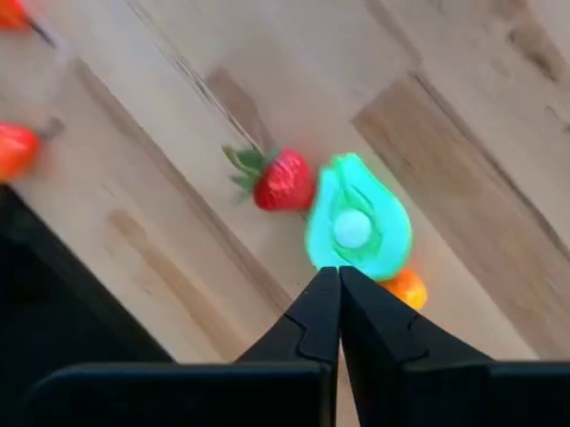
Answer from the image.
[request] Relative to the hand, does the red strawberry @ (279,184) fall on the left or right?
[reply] Left.
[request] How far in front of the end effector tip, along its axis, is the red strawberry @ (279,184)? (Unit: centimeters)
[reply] 7.2 centimeters.
